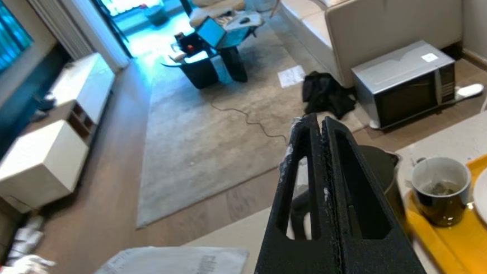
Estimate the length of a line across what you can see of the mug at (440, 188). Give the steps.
Actual size ≈ 11.4 cm
Edge pixels: (437, 225), (443, 157)
Size in the image = √((443 - 437)² + (225 - 157)²) = 68 px
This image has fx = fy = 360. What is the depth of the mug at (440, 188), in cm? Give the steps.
Distance from the camera = focal length × actual size / size in the image = 360 × 11.4 / 68 = 60.4 cm
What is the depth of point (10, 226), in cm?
245.3
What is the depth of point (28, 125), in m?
2.897
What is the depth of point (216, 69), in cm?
345.1
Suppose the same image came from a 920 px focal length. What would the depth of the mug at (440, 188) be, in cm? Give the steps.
Distance from the camera = focal length × actual size / size in the image = 920 × 11.4 / 68 = 154.2 cm
